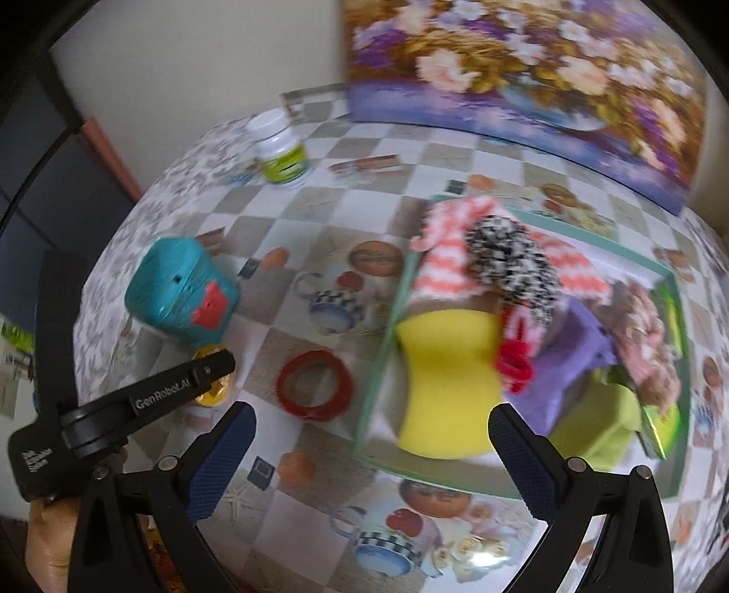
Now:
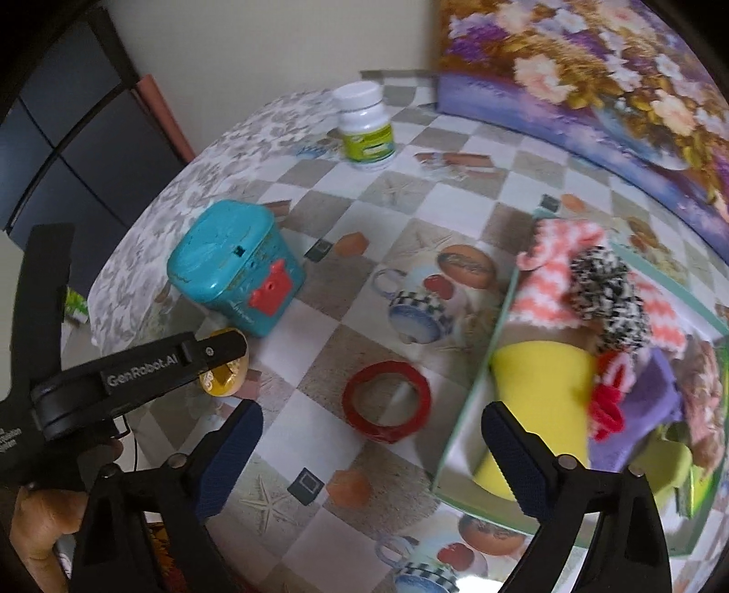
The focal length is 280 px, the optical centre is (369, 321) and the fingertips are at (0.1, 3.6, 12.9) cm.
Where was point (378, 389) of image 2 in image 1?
[305, 377]
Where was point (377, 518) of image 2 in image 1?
[323, 492]
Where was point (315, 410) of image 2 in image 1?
[259, 404]
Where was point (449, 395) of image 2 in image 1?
[364, 372]
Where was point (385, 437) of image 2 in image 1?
[314, 417]
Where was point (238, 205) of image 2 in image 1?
[174, 240]
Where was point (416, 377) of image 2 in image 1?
[334, 361]
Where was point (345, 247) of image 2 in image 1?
[270, 262]
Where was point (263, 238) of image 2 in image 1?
[195, 265]
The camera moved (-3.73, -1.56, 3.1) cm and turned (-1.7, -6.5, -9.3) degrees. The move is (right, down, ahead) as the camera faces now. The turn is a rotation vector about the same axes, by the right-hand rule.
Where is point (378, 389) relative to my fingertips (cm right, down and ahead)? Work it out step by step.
In image 1: (305, 377)
Lens distortion: small
Without the rotation = (305, 377) rotated by (1.7, 6.5, 9.3) degrees = (331, 359)
Shift in x = 331 − 378 = -47 px
Pixels from centre = 331 − 369 = -38 px
Depth = (focal length × move right − pixels from centre × move ahead) / shift = (280 × (-3.73) − (-38) × 3.1) / (-47) = (-1044.4 − (-117.8)) / (-47) = -926.6 / (-47) = 19.7 cm
Right of the camera = (x − centre x) × depth / focal length = (378 − 369) × 19.7 / 280 = 0.6 cm
Down from the camera = (y − centre y) × depth / focal length = (389 − 321) × 19.7 / 280 = 4.8 cm
From the fingertips = (right, down, depth) − fingertips = (0.6, 4.8, 19.7) − (0.1, 3.6, 12.9) = (0.5, 1.2, 6.8) cm
Is that point where the fingertips would close? no
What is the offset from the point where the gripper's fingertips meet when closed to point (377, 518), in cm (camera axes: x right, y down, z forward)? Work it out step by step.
In image 1: (323, 492)
Lens distortion: too large to triangulate
Depth ≈ 15.3 cm
Right of the camera ≈ 0.5 cm
Down from the camera ≈ 13.1 cm
From the fingertips = (right, down, depth) − fingertips = (0.5, 13.1, 15.3) − (0.1, 3.6, 12.9) = (0.4, 9.5, 2.4) cm
Is that point where the fingertips would close? no
